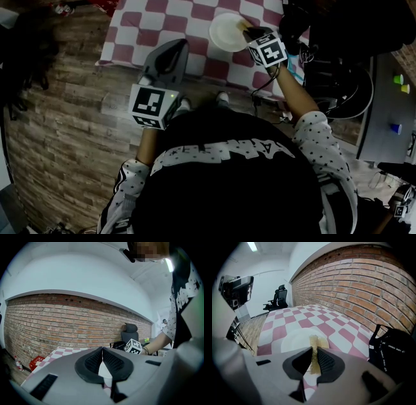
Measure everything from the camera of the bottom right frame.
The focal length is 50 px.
1. Give the depth of the plate @ (295,339) relative to the camera.
about 16.8 cm
2. Looking at this photo, what's the depth of the spot at (290,340)?
about 15.9 cm
3. Depth-wise, which is further back, the office chair @ (279,296) or the spot at (287,328)?
the office chair @ (279,296)
4. Which of the spot at (341,326) and the thin yellowish sponge @ (314,341) is at the greater distance from the camera?
the spot at (341,326)
5. Of the spot at (283,293) and the spot at (352,346), which has the smaller depth?
the spot at (352,346)
6. Measure the straight-line distance from the office chair @ (279,296) to the spot at (352,346).
about 222.2 cm
7. What's the z-distance of the spot at (300,303) from the camera?
about 136.0 cm
